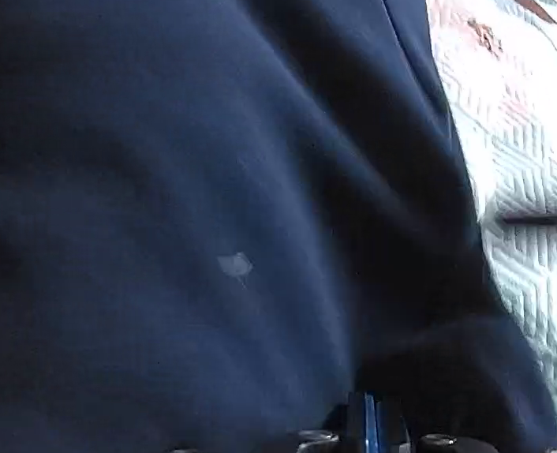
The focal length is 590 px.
[request] Along the viewing direction, how far away is the spot at (128, 154) (inches)? A rough figure will do.
[reply] 5 inches
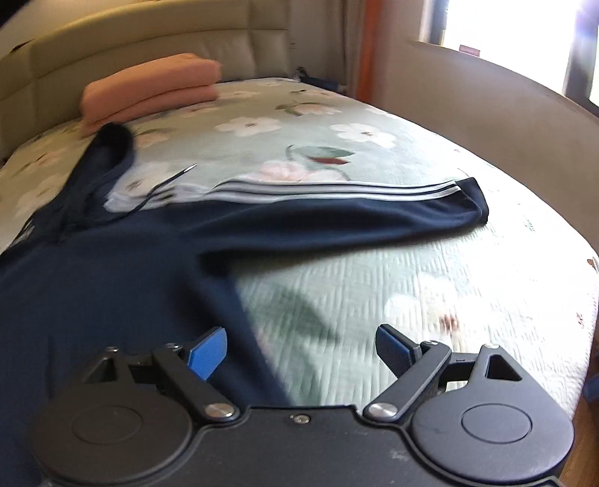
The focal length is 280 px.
[request] Along the viewing direction, how far away is the spot at (165, 251) (inches)? A rough figure will do.
[reply] 12 inches
